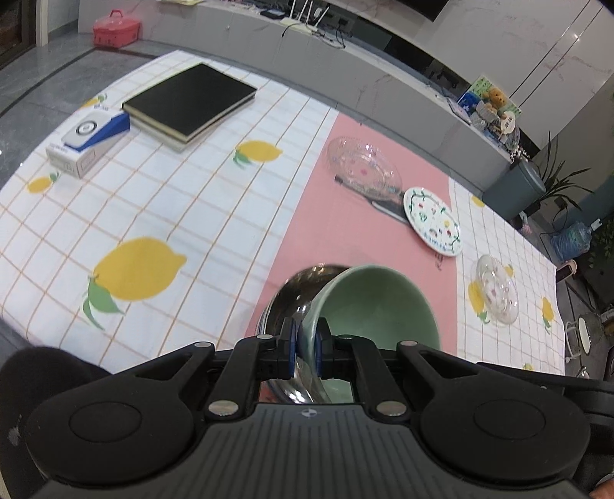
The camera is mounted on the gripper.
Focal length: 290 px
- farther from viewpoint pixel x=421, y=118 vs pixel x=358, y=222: pixel x=421, y=118
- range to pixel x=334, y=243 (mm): 374
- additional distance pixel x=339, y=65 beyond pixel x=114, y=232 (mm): 969
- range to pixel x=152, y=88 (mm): 357
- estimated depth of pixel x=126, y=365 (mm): 213
